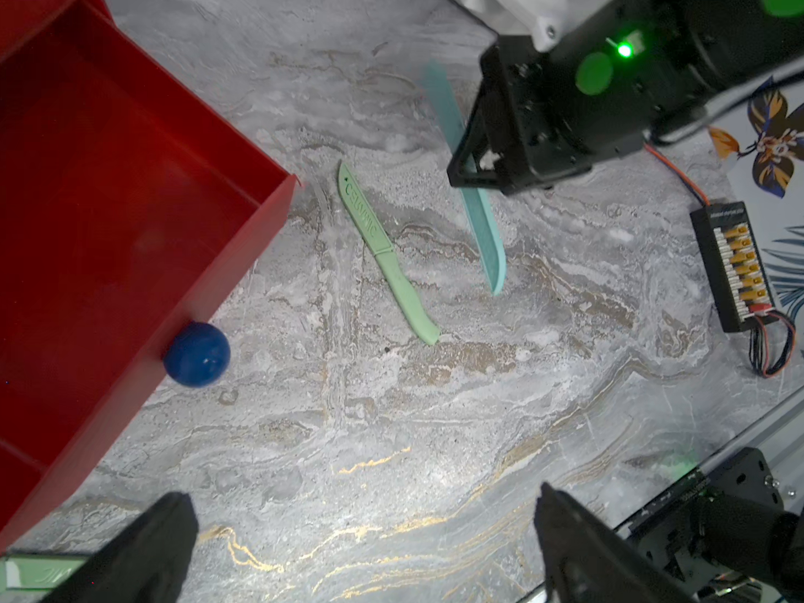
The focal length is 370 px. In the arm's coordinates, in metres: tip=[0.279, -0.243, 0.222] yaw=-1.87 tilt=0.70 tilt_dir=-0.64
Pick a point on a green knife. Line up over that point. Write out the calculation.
Green knife: pixel (359, 208)
Where the gripper would land: (297, 422)
Gap right in the picture ≈ 0.049 m
Gap up in the picture ≈ 0.171 m
Picture right, in the arm's axes = (cos(yaw), sin(yaw)) = (cos(-1.87), sin(-1.87)) = (-0.295, -0.956)
Picture up, in the arm's axes = (-sin(yaw), cos(yaw)) = (0.956, -0.295)
Move = gap right × picture right + gap up × picture up = 0.049 × (-0.295, -0.956) + 0.171 × (0.956, -0.295) = (0.149, -0.097) m
New position = tip + move = (0.279, -0.243) + (0.149, -0.097) = (0.428, -0.340) m
Length of the move = √(0.149² + (-0.097)²) = 0.178 m
Lined up to begin with (within 0.02 m)? 0.178 ≥ 0.02, so no
